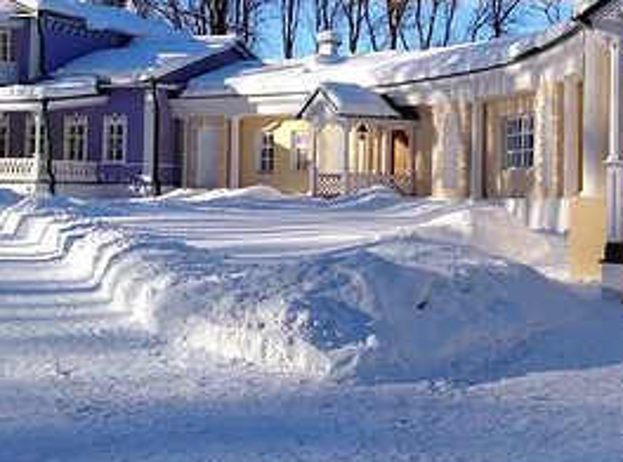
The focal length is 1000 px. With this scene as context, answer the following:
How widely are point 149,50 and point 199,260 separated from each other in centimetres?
2505

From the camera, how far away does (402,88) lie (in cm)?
2457

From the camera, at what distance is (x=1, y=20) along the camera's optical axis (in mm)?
33925

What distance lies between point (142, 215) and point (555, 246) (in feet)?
29.8

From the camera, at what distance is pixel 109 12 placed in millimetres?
36920

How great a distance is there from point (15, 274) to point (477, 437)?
7.82 meters

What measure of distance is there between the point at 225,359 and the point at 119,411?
1.27m

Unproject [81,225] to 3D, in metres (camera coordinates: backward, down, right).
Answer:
(-16.05, -0.12, -3.46)

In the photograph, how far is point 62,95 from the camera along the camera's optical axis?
31.2m

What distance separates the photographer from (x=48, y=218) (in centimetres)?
1800

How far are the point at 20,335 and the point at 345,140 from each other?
55.4 feet

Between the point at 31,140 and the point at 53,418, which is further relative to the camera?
the point at 31,140

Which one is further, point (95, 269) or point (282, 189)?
point (282, 189)

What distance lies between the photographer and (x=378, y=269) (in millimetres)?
7773

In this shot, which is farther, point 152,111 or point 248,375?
point 152,111

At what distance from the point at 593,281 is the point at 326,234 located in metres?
5.73

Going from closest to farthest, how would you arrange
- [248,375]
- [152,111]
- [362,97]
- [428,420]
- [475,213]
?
1. [428,420]
2. [248,375]
3. [475,213]
4. [362,97]
5. [152,111]

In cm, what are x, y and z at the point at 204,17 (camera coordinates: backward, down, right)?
(-4826, -1021, -506)

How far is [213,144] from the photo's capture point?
30103 mm

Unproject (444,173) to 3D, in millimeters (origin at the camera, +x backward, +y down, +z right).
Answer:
(-23672, -1371, 3179)

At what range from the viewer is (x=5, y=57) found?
3483 centimetres

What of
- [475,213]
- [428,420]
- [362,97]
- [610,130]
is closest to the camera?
[428,420]

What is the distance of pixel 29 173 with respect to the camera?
1244 inches
